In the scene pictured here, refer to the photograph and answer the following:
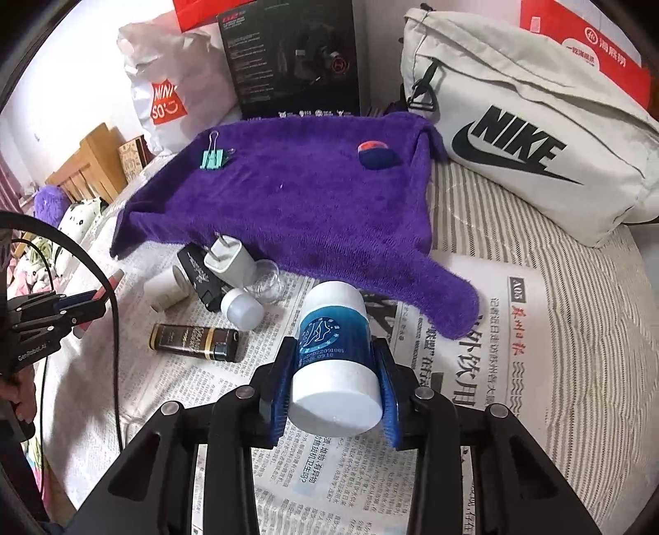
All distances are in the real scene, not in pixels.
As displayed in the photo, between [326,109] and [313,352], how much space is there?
0.37 m

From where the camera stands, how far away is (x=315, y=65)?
10.32 inches

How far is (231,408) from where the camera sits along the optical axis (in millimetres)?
65

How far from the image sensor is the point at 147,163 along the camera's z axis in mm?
597

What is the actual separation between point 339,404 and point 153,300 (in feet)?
0.57

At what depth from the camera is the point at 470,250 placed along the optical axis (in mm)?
183

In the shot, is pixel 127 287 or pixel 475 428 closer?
pixel 475 428

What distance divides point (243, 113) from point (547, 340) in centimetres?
50.8

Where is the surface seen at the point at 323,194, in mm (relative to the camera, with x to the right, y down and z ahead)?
(-10, -80, 229)

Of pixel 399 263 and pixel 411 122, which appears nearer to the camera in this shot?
pixel 399 263

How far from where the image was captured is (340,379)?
7.8cm

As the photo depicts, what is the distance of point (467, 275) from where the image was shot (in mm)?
166

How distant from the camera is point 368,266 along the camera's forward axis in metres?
0.15

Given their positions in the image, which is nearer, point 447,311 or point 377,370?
point 377,370

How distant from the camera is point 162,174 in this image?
26.6 cm

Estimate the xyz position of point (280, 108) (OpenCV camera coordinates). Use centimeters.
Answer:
(-8.8, -27.9, 33.5)

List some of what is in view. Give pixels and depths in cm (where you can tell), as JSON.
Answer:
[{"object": "dark brown bottle", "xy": [193, 341], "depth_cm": 15.2}, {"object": "clear cup", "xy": [266, 280]}, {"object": "white Nike bag", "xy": [527, 136], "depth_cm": 15.4}, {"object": "small white bottle", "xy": [242, 308], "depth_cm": 15.2}, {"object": "white charger plug", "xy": [225, 259], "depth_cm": 16.7}]

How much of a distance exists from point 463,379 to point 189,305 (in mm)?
206
